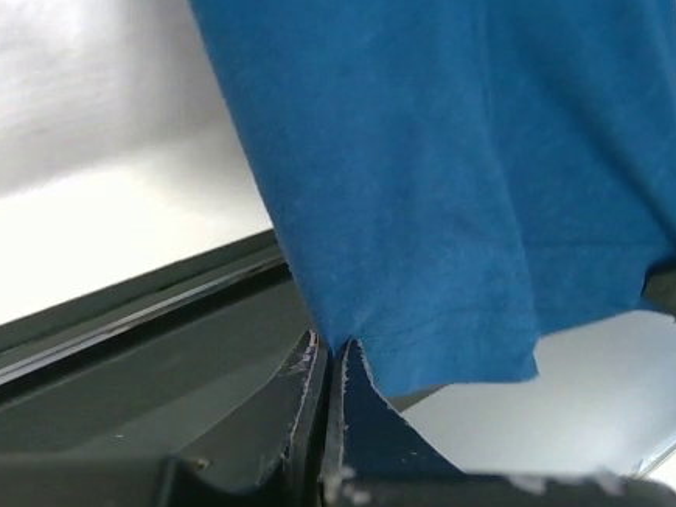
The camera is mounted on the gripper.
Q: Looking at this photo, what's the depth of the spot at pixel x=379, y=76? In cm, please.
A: 20 centimeters
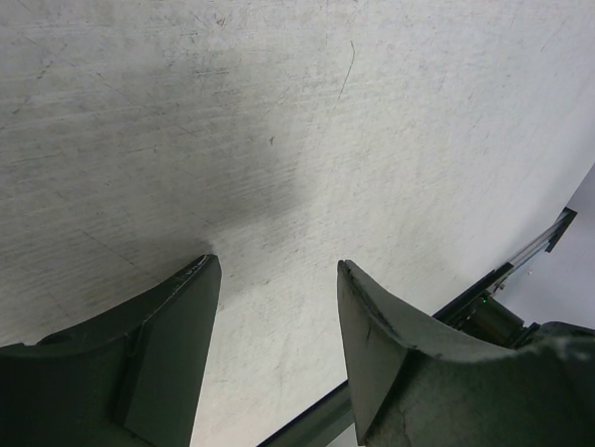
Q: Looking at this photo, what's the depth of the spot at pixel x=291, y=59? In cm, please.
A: 12 centimeters
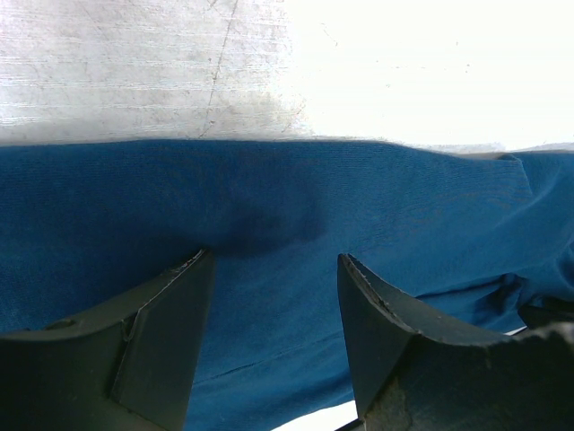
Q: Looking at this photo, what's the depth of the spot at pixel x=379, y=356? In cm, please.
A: 8 centimeters
